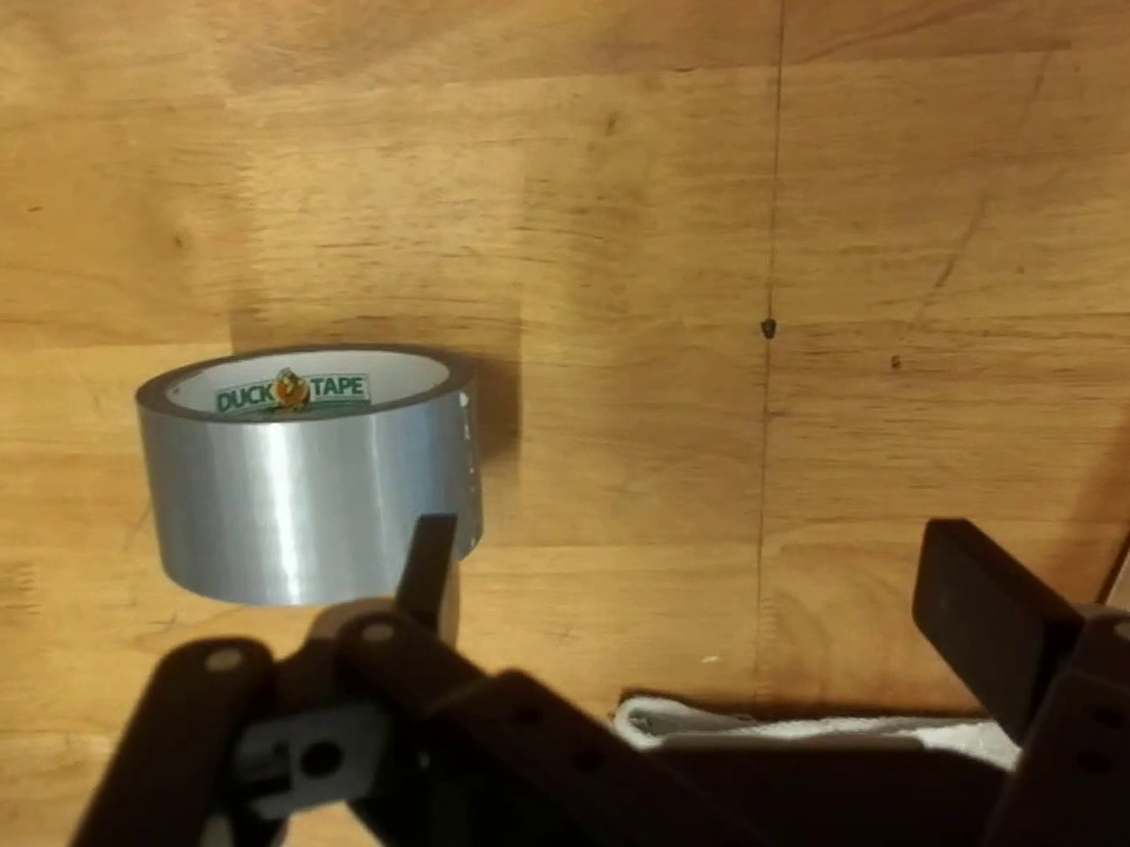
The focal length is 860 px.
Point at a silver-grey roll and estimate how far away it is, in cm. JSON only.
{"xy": [307, 439], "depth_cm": 20.8}
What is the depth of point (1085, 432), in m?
0.28
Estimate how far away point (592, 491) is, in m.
0.30
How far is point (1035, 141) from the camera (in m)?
0.25
